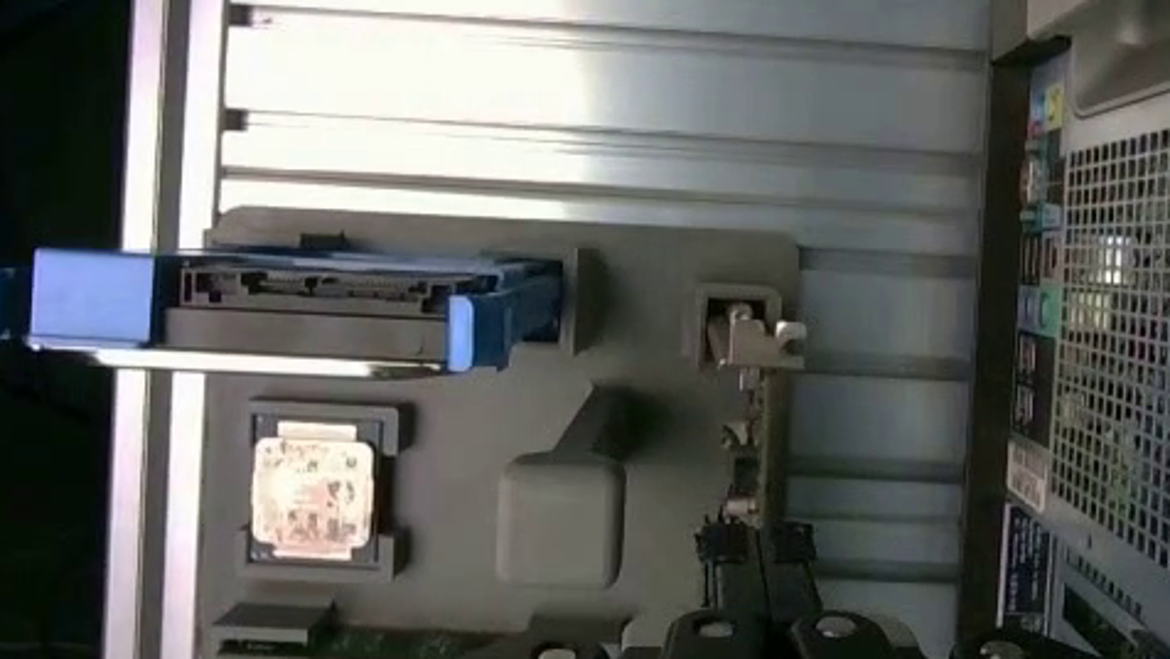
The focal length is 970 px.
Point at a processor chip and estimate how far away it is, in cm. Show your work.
Location: (313, 480)
Edges: (313, 426), (313, 559)
Size in pixels = 559 - 426 = 133 px
True size: about 4.8 cm
Distance from the camera = focal length * true size / size in pixels = 970 * 4.8 / 133 = 35.0 cm
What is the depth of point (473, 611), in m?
0.366
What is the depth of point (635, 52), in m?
0.368
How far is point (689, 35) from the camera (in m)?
0.368
